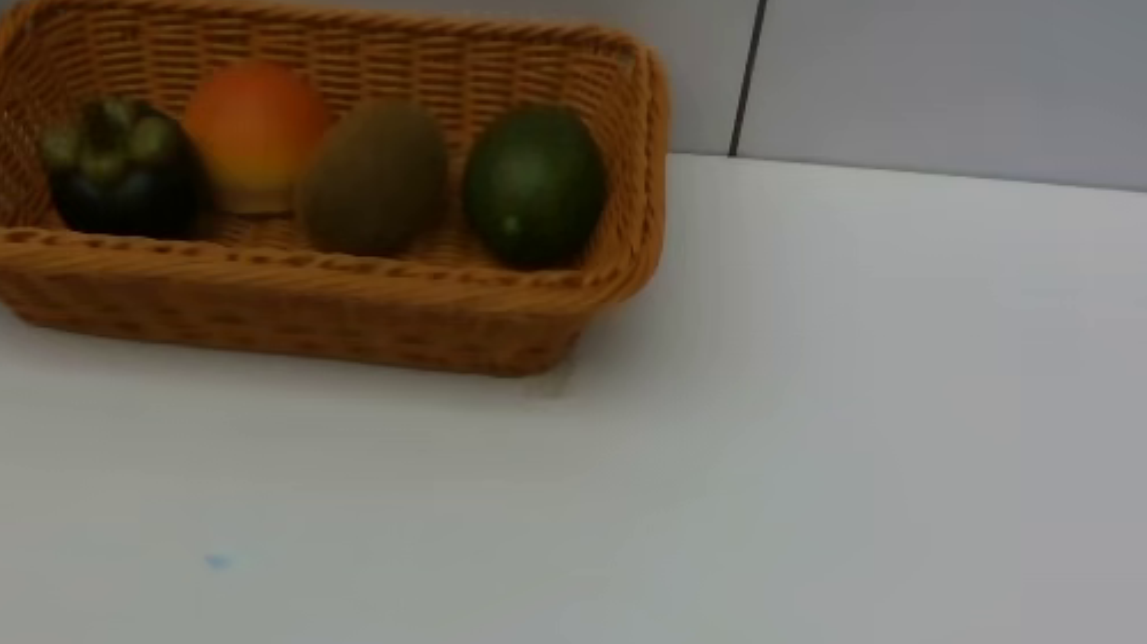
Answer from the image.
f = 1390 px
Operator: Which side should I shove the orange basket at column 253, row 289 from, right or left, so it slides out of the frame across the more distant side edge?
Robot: Left.
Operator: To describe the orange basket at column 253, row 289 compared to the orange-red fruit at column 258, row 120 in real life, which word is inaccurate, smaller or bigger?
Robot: Smaller.
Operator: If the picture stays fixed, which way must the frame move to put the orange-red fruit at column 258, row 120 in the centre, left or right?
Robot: Left.
